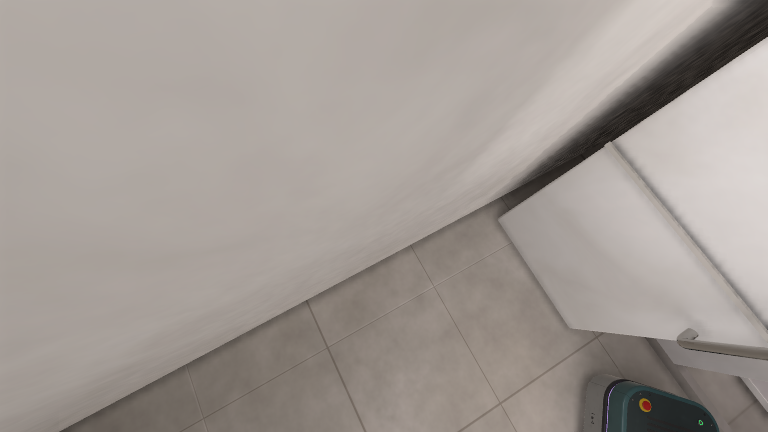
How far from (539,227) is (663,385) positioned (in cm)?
101.4

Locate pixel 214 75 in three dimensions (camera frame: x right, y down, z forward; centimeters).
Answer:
(-10.7, -8.9, 18.5)

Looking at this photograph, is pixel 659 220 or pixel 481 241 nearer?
pixel 659 220

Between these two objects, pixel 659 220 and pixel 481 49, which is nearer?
pixel 481 49

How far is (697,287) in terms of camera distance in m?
0.82

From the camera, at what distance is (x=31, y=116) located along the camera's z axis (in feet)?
0.51

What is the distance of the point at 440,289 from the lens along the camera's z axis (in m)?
1.50

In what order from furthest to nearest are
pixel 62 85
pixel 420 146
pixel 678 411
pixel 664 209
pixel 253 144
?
1. pixel 678 411
2. pixel 664 209
3. pixel 420 146
4. pixel 253 144
5. pixel 62 85

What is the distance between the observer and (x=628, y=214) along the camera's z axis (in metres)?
0.91

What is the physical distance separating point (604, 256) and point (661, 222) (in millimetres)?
270

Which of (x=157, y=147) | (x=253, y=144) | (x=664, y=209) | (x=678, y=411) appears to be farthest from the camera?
(x=678, y=411)

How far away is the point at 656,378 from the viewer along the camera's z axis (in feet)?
4.67

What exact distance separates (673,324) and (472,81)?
1.13m

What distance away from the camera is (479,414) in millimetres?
1343

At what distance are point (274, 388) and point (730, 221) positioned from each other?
65.43 inches

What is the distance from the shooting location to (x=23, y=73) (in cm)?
13.7

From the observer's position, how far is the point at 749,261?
0.69 metres

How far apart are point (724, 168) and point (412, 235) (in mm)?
916

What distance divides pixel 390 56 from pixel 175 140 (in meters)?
0.18

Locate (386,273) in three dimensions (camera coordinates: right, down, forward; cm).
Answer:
(1.3, 29.8, 151.0)

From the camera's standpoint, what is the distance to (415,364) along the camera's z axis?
4.566 feet

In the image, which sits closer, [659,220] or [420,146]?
[420,146]

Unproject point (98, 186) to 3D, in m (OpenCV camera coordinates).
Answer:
(-0.212, -0.022, 0.216)
